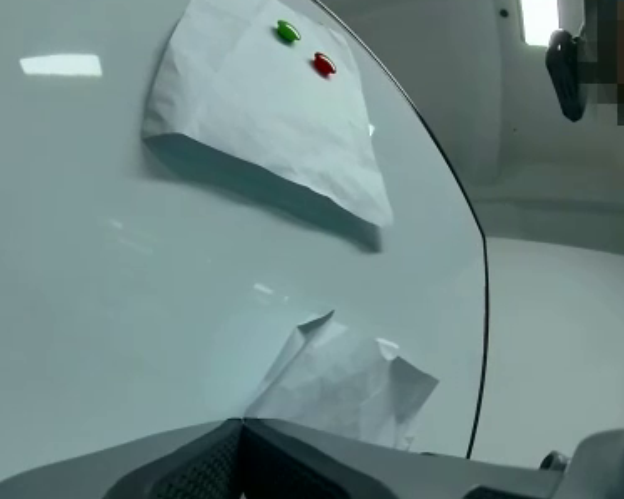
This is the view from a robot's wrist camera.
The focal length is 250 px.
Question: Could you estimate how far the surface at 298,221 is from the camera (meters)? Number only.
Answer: 0.166

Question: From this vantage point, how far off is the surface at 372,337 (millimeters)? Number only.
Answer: 194

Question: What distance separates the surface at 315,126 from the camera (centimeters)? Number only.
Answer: 20.1

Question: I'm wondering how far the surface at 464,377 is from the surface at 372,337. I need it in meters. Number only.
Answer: 0.290

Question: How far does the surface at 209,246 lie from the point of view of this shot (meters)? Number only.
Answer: 0.117

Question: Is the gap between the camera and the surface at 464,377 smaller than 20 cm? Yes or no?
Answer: no

